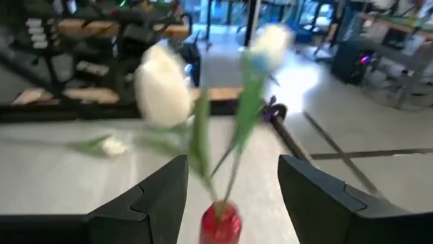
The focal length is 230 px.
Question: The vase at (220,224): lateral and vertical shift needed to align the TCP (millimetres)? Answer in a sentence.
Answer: The lateral and vertical move bringing the gripper in line with the vase at (220,224) is 7 millimeters to the left and 141 millimeters down.

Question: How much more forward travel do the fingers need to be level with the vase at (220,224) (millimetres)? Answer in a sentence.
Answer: The approach-axis offset between the TCP and the vase at (220,224) is 112 millimeters.

